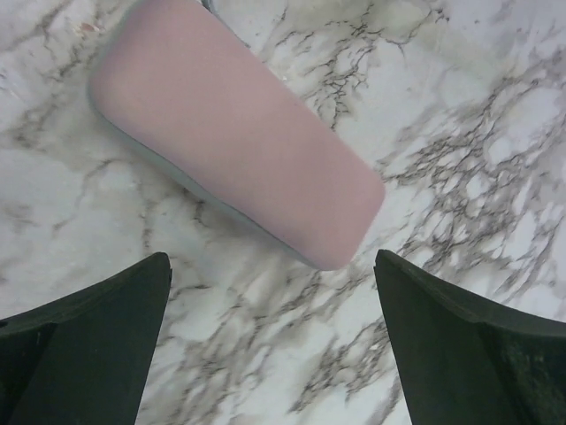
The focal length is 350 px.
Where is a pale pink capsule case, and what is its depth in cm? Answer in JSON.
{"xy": [178, 83], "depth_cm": 15.4}
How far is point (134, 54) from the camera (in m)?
0.146
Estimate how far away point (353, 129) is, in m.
0.257
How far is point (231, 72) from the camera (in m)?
0.163
